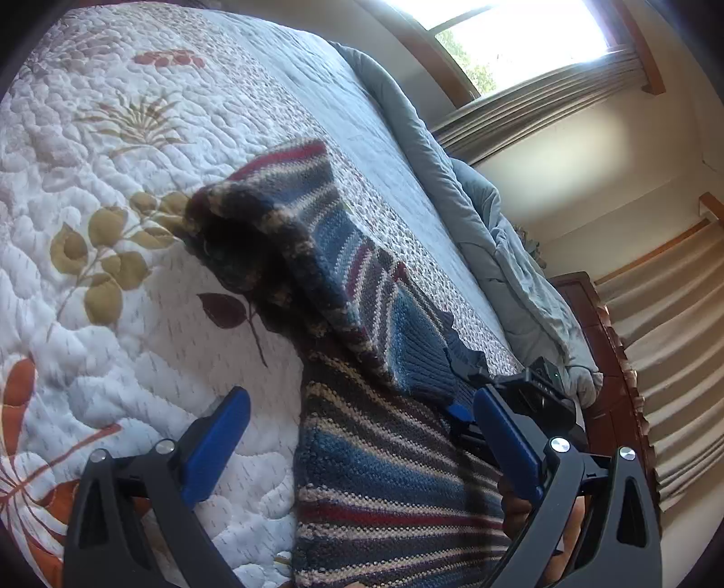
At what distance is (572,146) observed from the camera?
1255 mm

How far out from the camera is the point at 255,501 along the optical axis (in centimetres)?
10.2

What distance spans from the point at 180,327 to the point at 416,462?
7.66 inches

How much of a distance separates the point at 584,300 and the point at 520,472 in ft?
6.16

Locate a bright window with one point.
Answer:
[520, 35]

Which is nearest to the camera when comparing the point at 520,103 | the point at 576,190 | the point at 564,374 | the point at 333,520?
the point at 333,520

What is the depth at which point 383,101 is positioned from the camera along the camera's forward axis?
843 millimetres

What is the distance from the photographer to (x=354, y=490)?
139 millimetres

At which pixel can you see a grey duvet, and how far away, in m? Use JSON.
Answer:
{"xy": [497, 235], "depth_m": 0.851}

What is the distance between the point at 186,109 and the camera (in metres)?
0.15

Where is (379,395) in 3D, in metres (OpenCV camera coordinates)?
(0.013, 0.064, 0.195)

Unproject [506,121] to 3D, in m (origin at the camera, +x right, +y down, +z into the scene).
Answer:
(0.876, -1.124, 1.226)

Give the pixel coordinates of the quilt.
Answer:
[113,203]

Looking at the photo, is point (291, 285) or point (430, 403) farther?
point (430, 403)

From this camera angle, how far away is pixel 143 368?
0.09 metres

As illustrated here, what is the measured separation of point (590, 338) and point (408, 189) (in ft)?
4.51

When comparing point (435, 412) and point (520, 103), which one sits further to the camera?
point (520, 103)

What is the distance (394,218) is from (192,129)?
1.260 ft

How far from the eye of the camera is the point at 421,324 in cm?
30.4

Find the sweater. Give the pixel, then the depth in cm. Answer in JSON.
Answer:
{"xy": [385, 474], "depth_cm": 16.7}

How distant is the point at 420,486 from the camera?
18.7 cm
